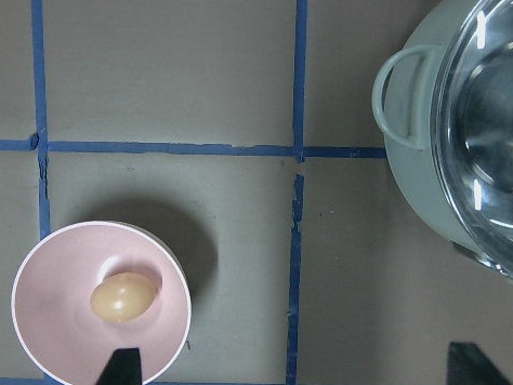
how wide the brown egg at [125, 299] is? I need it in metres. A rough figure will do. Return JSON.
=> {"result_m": 0.05}
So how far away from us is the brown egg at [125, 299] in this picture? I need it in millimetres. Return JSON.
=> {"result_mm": 446}
